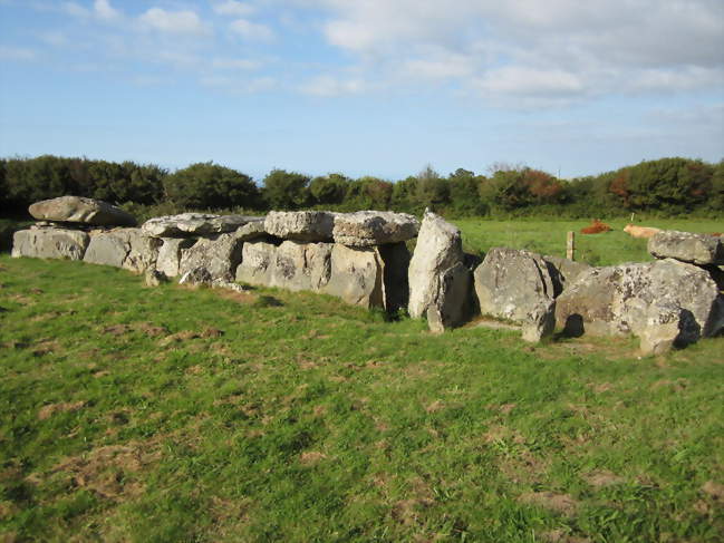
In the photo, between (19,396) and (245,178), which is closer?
(19,396)

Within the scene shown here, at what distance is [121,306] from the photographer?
11261mm

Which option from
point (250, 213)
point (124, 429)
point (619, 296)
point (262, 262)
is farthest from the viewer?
point (250, 213)

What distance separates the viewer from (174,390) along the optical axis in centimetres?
763

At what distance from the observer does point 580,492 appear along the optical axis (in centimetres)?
519

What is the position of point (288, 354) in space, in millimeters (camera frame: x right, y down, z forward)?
(-1173, 1314, 8991)

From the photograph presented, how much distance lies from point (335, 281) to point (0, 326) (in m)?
6.38

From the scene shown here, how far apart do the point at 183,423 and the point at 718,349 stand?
310 inches

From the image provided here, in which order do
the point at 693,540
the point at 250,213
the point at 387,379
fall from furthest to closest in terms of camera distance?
the point at 250,213 → the point at 387,379 → the point at 693,540

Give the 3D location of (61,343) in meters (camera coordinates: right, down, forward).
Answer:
(-4.92, 1.19, 9.26)

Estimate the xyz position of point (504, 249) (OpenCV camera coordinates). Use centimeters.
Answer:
(293, -46, 1160)

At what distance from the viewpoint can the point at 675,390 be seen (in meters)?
7.06

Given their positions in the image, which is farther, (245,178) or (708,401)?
(245,178)

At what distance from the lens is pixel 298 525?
16.2 ft

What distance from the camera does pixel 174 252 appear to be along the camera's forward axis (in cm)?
1489

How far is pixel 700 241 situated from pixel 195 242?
38.3 feet

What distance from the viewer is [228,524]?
500 centimetres

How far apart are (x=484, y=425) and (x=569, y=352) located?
2925mm

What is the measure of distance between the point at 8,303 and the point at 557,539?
1108 centimetres

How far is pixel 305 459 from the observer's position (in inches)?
236

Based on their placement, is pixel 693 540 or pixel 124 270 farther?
pixel 124 270

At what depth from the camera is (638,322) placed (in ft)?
31.6

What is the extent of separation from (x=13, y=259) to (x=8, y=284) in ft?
14.1
